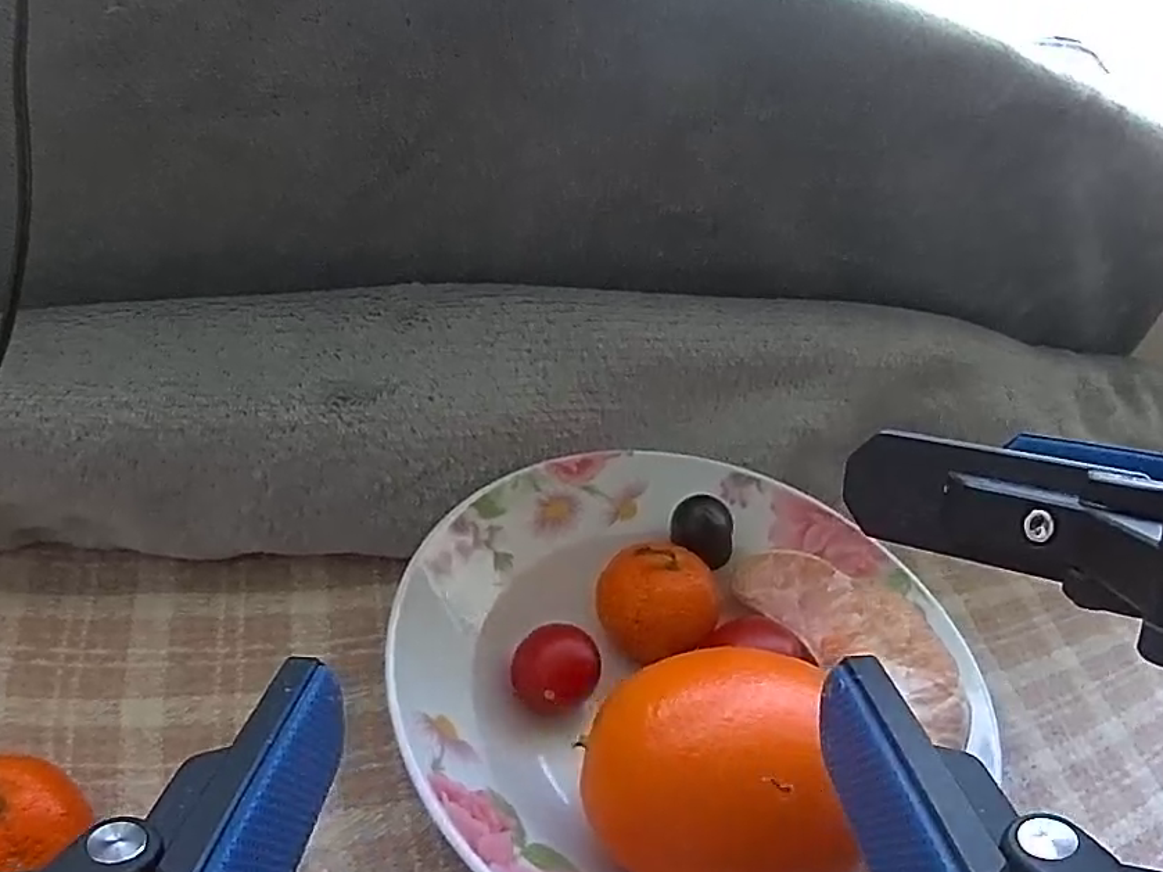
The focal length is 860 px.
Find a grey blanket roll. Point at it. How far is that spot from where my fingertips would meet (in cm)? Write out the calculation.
Where the fingertips would meet: at (581, 670), depth ≈ 13.1 cm
Grey blanket roll: at (79, 442), depth ≈ 20.3 cm
Forward = object depth - fingertip depth = 20.3 - 13.1 = 7.2 cm
Right of the fingertips ≈ -13.6 cm
Down from the fingertips ≈ -3.6 cm
Distance = √(forward² + right² + down²) = √(7.2² + (-13.6)² + (-3.6)²) = 15.8 cm
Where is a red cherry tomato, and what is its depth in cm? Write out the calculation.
Location: (556, 661)
Edges: (510, 667), (600, 667)
Apparent size = 600 - 510 = 90 px
Real size ≈ 2.5 cm
Distance from the camera = focal length · real size / apparent size = 860 · 2.5 / 90 = 23.9 cm
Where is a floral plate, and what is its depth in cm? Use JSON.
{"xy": [517, 555], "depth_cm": 25.6}
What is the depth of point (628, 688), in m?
0.192
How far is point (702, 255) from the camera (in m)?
0.294
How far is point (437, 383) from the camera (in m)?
0.249
